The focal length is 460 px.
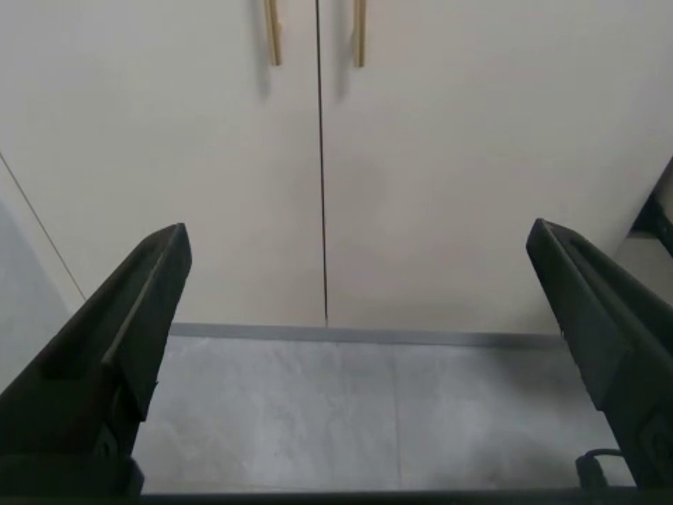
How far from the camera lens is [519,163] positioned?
0.542 m

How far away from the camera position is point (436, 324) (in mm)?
763

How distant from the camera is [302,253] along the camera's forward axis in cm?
65.6

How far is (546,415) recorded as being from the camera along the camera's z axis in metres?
0.783

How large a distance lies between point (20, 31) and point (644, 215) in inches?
29.65

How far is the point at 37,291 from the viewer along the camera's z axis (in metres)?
0.698

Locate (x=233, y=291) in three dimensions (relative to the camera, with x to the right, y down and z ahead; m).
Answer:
(-0.163, 0.060, 0.720)

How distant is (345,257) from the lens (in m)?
0.661

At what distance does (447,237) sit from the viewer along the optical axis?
62.7 cm

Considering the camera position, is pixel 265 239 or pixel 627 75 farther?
pixel 265 239

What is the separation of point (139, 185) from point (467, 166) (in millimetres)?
411

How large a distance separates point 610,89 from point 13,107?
657 mm

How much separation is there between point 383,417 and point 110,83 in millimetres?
643

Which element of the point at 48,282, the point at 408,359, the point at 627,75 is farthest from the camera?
the point at 408,359

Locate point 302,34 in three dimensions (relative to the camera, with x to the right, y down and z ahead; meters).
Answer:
(-0.034, -0.214, 0.447)

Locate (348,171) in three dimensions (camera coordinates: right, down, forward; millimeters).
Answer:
(14, -98, 558)

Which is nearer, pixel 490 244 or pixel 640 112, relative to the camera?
pixel 640 112

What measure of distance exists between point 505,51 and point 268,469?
2.201 ft

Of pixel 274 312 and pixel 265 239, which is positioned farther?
pixel 274 312

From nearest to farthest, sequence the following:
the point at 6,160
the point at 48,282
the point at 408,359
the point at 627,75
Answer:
1. the point at 627,75
2. the point at 6,160
3. the point at 48,282
4. the point at 408,359

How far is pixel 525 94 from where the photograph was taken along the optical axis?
484 millimetres

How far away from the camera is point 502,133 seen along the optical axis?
20.34 inches

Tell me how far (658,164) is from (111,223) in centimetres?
70.2
